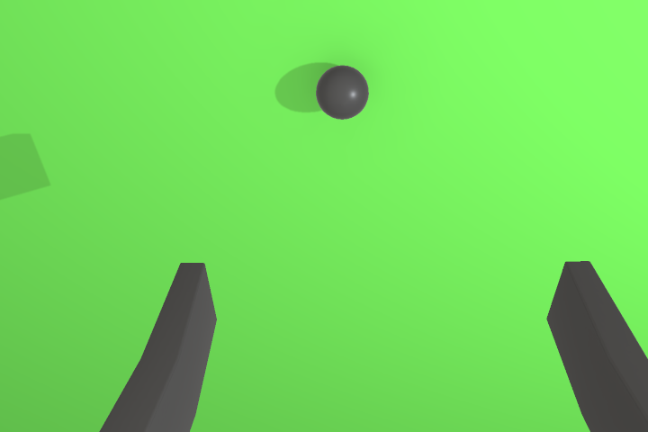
**Is the separation between the ball at [342, 92] and the tool tip below 10 cm?
1: No 2: Yes**
1

**Would the gripper have to move left or right to meet the spot at [27, 0]?
1: left 2: right**
1

**Which side would I find the spot at [404, 22] on relative to my fingers, left or right?
1: left 2: right**
2

